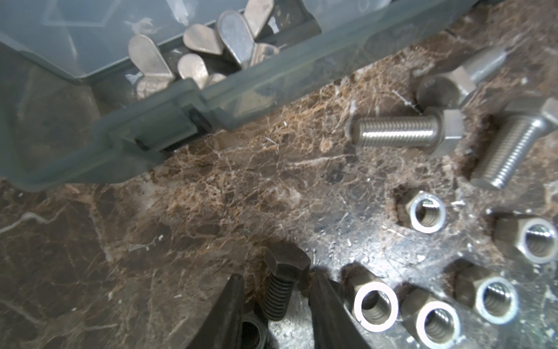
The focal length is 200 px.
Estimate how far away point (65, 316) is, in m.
0.108
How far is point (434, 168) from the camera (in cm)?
12.2
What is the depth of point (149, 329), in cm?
10.9
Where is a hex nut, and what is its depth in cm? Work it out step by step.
Location: (485, 292)
Opposite edges: (475, 312), (500, 275)
Apparent span = sqrt((500 - 475)^2 + (312 - 275)^2) = 45 px
Physical span ≈ 2.3 cm
Distance from the camera = focal length * physical span / apparent span = 200 * 2.3 / 45 = 10.2 cm
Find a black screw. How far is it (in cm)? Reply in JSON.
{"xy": [287, 261], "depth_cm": 9.4}
